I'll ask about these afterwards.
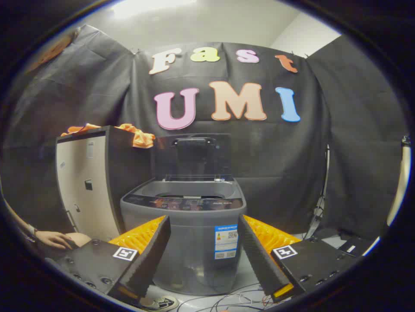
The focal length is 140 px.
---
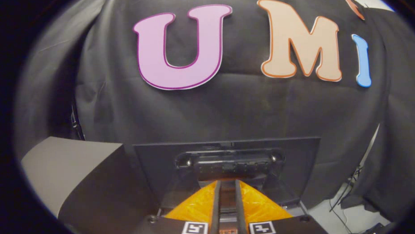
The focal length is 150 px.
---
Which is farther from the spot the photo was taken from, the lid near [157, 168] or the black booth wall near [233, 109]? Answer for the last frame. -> The black booth wall is further away.
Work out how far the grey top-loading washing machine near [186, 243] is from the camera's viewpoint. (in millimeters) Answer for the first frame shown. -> Depth: 319 millimeters.
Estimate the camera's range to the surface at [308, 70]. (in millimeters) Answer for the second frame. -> Close to 337 millimeters.
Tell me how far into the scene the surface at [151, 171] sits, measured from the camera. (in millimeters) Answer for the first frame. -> Its depth is about 644 millimeters.
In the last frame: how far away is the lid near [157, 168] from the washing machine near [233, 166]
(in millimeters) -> Straight line: 147 millimeters.
